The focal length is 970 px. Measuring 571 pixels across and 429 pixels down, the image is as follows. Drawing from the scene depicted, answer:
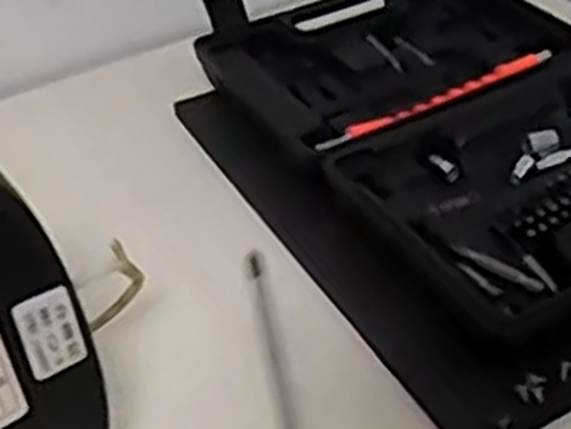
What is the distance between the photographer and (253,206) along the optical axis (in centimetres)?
56.3

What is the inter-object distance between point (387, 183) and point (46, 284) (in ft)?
0.719

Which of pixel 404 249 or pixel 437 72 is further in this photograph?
pixel 437 72

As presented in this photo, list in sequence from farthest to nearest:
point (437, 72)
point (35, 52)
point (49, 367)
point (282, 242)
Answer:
point (35, 52) > point (437, 72) > point (282, 242) > point (49, 367)

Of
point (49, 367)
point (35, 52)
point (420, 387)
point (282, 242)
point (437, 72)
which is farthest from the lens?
point (35, 52)

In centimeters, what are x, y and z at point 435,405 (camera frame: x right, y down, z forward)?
(6.7, 8.5, 43.0)

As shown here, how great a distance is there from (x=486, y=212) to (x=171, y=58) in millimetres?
286

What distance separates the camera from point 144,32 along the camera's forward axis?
0.721m

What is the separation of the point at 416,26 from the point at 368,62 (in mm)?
67

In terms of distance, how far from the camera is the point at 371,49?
643mm

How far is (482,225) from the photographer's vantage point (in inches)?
18.67

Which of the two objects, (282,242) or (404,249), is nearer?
(404,249)

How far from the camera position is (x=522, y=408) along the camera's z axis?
1.355 feet

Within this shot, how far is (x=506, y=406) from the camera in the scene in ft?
1.360

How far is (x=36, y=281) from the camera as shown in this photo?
13.70 inches

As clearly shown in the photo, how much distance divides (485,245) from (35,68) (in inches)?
14.71

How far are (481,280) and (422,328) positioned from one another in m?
0.039

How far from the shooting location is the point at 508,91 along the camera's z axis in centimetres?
56.8

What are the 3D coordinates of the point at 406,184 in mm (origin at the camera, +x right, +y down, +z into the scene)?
(65, -16, 517)

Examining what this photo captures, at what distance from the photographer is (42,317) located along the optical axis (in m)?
0.352

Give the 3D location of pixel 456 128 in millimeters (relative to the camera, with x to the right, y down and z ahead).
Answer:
(97, -48, 542)

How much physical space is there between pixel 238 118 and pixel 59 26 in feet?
0.522

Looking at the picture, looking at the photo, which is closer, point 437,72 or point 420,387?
point 420,387
